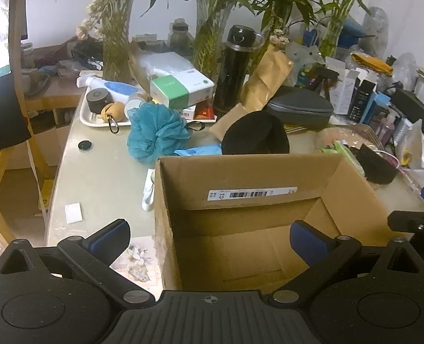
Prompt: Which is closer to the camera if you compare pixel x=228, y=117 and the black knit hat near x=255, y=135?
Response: black knit hat near x=255, y=135

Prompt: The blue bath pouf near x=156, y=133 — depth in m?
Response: 0.446

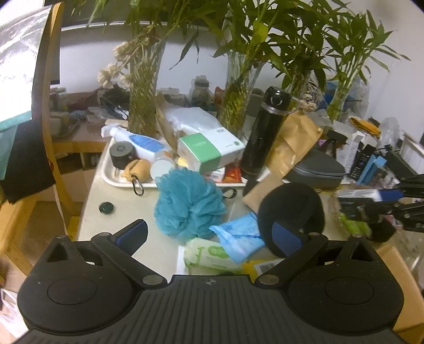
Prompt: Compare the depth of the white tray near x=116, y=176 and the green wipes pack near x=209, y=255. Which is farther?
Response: white tray

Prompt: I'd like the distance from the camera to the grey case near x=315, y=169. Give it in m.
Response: 0.477

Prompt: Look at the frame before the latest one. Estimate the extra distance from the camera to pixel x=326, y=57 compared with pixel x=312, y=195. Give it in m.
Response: 0.379

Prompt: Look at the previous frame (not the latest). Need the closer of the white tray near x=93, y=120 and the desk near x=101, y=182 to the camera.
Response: desk

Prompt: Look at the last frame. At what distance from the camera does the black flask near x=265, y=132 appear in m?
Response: 0.432

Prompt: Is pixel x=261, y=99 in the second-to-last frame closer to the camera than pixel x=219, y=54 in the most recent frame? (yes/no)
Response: no

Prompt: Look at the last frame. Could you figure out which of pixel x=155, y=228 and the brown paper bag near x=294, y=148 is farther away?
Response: brown paper bag near x=294, y=148

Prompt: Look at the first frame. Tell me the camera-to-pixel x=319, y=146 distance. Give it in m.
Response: 0.602

